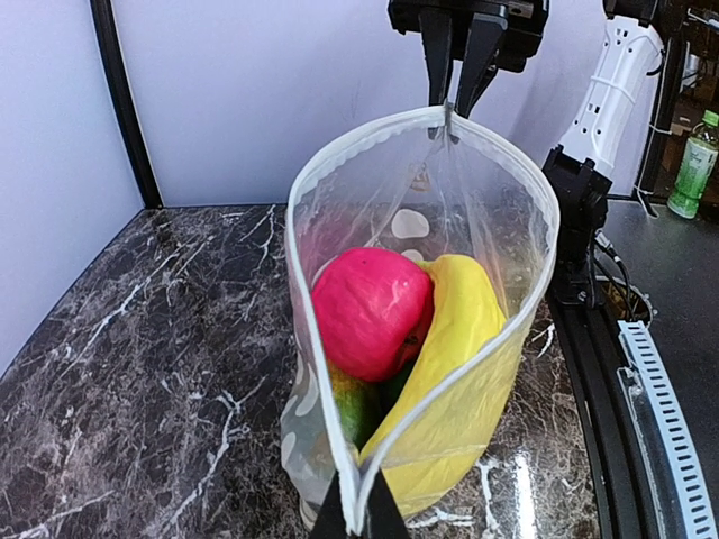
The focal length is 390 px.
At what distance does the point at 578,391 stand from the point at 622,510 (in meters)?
0.131

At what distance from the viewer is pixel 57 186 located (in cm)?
50.5

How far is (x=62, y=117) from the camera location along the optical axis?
1.617ft

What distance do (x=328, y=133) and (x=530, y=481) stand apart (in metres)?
0.595

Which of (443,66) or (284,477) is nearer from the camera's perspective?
(443,66)

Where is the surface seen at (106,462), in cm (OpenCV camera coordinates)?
(-23.9, 18.7, 29.3)

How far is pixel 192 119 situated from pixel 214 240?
261mm

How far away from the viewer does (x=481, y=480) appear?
0.273m

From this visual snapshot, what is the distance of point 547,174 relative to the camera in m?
0.407

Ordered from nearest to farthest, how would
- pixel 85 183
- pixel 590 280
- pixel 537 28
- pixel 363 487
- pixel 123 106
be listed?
pixel 363 487, pixel 537 28, pixel 590 280, pixel 85 183, pixel 123 106

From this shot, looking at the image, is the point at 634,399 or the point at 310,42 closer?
the point at 634,399

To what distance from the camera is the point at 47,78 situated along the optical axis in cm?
44.1

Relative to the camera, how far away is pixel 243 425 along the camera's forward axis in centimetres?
33.2

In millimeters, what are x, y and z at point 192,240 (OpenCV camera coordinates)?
(-256, -49, 590)

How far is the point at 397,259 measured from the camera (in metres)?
0.201

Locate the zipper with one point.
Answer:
(294,224)

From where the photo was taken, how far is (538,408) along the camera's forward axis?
0.318 meters

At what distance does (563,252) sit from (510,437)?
25.5 cm
